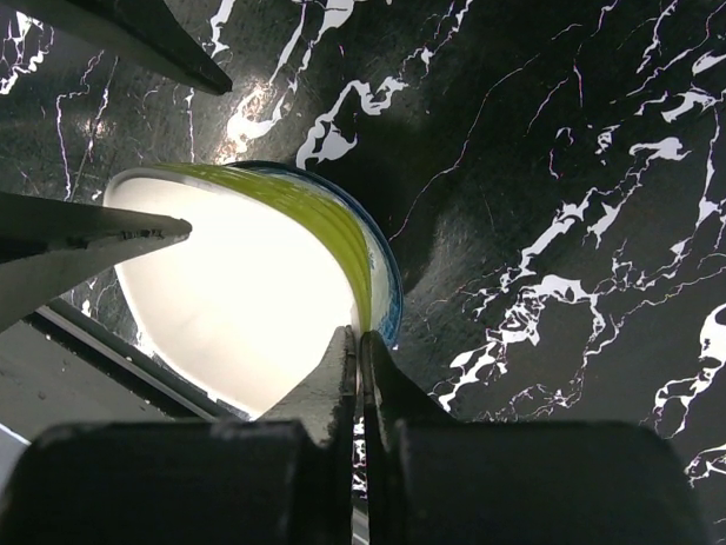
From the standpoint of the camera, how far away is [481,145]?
218 millimetres

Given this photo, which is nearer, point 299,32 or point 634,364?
point 299,32

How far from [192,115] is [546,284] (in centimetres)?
20.6

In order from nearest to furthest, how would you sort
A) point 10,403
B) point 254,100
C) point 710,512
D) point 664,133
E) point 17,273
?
point 17,273 < point 664,133 < point 254,100 < point 710,512 < point 10,403

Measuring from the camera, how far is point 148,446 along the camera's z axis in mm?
33

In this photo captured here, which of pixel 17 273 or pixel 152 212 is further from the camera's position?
pixel 152 212

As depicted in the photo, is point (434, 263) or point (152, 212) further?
point (434, 263)

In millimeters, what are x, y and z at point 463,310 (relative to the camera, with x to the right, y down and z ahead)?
(55, 21, 253)

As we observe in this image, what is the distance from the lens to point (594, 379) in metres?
0.25

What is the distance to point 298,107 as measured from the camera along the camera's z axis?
0.23m

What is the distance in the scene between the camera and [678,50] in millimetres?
187

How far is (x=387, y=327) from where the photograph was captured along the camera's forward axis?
7.69 inches

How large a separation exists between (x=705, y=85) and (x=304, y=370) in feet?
0.66

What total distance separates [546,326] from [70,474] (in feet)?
0.81

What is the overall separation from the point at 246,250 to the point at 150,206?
37 millimetres

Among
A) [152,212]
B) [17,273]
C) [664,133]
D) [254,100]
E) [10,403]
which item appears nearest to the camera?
[17,273]

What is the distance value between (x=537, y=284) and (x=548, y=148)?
2.70 inches

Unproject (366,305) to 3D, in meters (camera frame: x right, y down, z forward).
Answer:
(0.001, 0.010, 0.138)

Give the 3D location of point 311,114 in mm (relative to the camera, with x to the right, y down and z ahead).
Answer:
(-26, -79, 231)

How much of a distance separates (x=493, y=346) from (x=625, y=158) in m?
0.12

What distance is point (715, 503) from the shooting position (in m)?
0.26

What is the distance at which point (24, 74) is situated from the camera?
25.8cm

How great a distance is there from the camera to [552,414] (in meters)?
0.27
